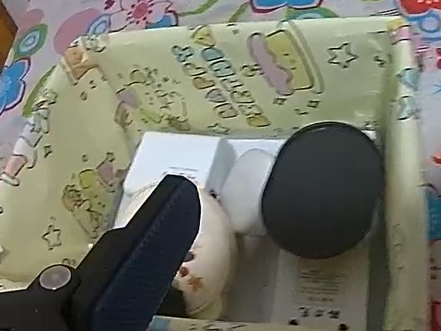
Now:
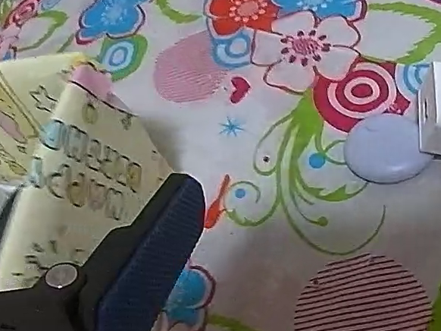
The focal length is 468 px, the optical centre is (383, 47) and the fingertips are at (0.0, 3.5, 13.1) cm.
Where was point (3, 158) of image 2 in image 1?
[244, 111]
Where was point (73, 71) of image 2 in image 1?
[400, 31]
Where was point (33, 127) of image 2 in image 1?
[312, 80]
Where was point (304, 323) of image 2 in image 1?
out of view
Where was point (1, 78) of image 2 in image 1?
[297, 34]
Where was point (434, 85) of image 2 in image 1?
out of view
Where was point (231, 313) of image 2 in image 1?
out of view
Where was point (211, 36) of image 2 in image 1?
[400, 13]
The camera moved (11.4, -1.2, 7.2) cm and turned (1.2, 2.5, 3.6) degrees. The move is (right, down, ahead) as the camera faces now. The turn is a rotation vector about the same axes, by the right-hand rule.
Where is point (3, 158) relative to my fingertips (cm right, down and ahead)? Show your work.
In image 1: (244, 111)
Lens distortion: too large to triangulate
Depth by eye ≈ 18.1 cm
Right of the camera ≈ -20.1 cm
Down from the camera ≈ 5.8 cm
Offset = (right, down, depth) − fingertips = (-20.1, 5.8, 18.1) − (0.0, 3.5, 13.1) = (-20.1, 2.3, 5.0) cm
Between the fingers? no
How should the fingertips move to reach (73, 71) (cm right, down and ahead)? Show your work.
In image 1: (400, 31)
Lens distortion: too large to triangulate
Depth by eye ≈ 14.6 cm
Right of the camera ≈ -11.5 cm
Down from the camera ≈ 0.9 cm
Offset = (right, down, depth) − fingertips = (-11.5, 0.9, 14.6) − (0.0, 3.5, 13.1) = (-11.5, -2.6, 1.5) cm
Between the fingers? no
